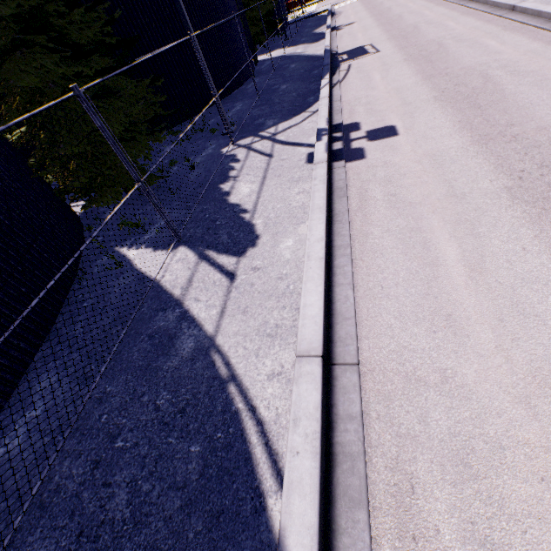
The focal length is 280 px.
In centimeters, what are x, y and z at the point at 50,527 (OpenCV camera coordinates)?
(-247, 277, 308)

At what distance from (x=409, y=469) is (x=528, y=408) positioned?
4.20 feet

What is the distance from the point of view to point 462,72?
28.3 feet

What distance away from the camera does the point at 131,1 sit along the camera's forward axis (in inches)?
454

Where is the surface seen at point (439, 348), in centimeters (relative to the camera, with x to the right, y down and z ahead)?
(191, 86, 326)

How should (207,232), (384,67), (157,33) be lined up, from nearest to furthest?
(207,232), (384,67), (157,33)

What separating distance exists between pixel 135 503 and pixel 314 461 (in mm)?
2241

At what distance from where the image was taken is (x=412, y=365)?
323 centimetres

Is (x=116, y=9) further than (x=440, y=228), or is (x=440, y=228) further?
(x=116, y=9)

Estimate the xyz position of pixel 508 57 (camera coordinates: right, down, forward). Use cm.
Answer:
(707, -662, 841)

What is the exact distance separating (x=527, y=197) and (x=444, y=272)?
2.10 metres

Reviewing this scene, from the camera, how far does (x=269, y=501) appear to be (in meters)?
2.92

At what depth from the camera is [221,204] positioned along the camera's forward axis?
23.9 feet

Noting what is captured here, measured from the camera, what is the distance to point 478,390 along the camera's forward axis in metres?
2.87

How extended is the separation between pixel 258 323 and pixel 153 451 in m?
2.17

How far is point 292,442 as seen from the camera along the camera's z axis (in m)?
2.78

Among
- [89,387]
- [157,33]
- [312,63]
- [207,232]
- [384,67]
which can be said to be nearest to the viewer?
[89,387]

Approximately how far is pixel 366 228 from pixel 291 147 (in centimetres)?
531

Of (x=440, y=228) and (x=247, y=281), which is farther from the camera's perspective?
(x=247, y=281)

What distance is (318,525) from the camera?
7.63ft

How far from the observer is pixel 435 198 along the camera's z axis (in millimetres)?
5041

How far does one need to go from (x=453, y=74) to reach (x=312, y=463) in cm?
1143
